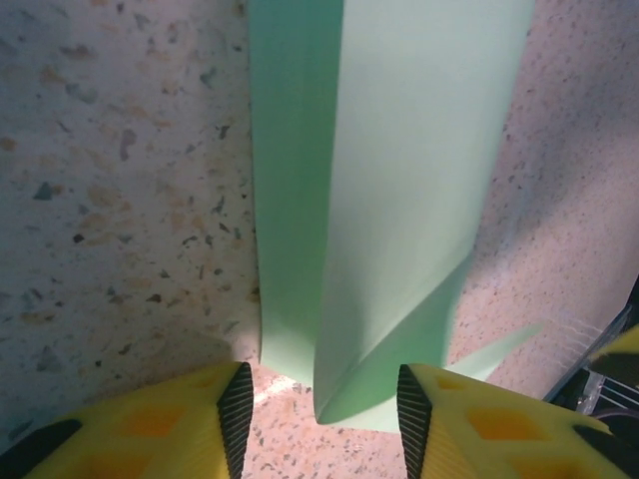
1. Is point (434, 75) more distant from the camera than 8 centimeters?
Yes.
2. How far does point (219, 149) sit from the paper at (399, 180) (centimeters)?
Roughly 5.4 centimeters.
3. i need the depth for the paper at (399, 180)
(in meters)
Roughly 0.108 meters.
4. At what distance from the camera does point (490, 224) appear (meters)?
Roughly 0.162 meters.
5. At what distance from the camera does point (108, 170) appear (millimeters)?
Roughly 62 millimeters.
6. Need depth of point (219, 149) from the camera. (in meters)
Roughly 0.073 meters.
